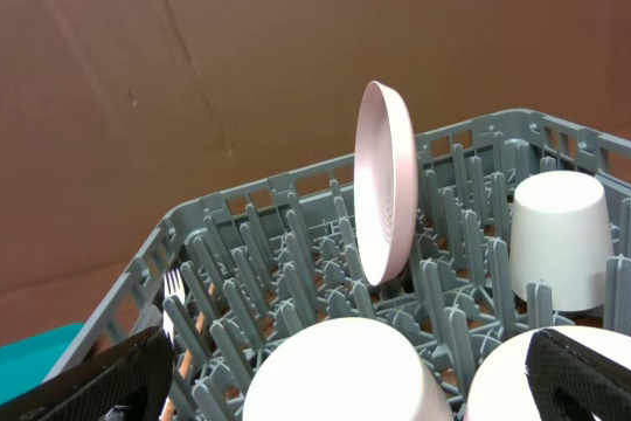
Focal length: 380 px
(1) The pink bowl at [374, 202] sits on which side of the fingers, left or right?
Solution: Right.
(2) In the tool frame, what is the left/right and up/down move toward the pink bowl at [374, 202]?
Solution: Right: 24 millimetres and down: 91 millimetres.
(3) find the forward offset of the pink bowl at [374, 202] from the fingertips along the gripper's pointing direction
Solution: Around 299 millimetres.
